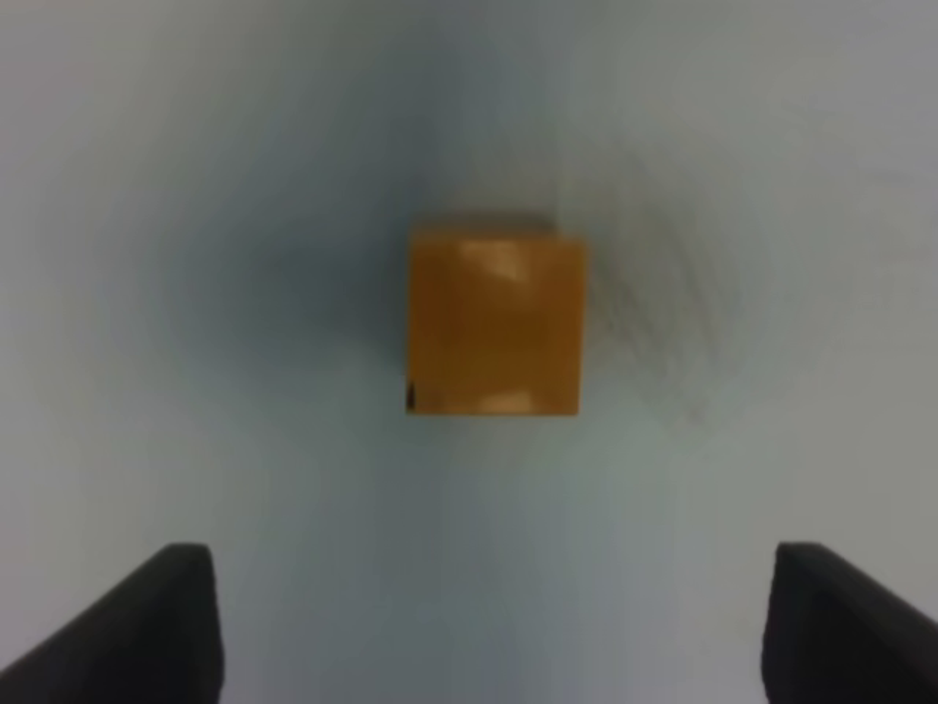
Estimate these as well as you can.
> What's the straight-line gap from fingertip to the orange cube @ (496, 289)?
9.3 centimeters
